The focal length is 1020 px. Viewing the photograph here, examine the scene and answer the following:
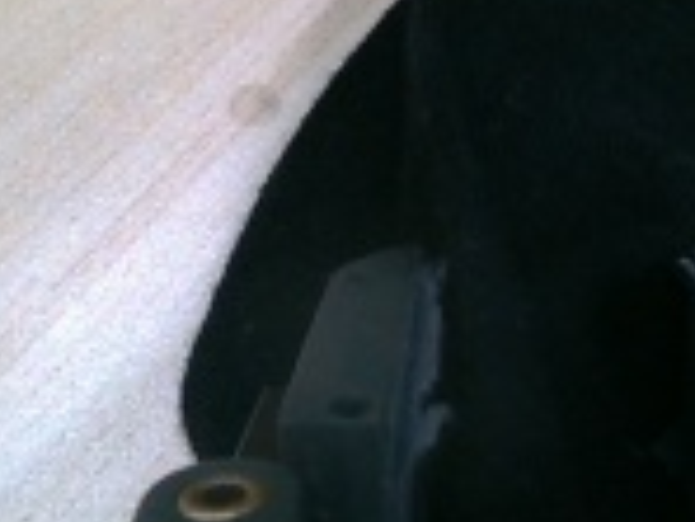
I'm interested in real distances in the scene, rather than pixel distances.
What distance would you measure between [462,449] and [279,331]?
0.81 inches

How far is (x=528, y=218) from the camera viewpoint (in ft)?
0.340

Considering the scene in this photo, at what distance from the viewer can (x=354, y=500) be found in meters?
0.070

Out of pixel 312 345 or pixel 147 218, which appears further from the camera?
pixel 147 218

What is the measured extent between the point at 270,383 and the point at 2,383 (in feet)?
0.101

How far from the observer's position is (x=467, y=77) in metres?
0.116

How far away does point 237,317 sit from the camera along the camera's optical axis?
0.104m

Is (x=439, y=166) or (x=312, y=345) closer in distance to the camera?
(x=312, y=345)

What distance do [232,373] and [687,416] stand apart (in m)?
0.044

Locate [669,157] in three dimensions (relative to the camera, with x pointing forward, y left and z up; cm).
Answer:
(11.6, -3.8, 1.2)

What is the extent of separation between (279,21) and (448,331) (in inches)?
2.33

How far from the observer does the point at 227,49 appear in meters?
0.132

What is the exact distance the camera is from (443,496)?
0.280ft

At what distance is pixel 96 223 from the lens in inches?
4.62

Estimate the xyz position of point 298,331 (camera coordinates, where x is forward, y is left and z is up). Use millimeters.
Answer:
(96, 4, -7)

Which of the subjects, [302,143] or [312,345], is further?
[302,143]

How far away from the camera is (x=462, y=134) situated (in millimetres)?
109

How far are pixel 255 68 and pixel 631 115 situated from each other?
0.155 ft

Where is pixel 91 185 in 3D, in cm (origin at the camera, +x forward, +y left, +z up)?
(12.0, 2.8, 0.9)

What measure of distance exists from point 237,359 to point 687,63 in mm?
72

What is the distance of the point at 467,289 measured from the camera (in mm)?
97
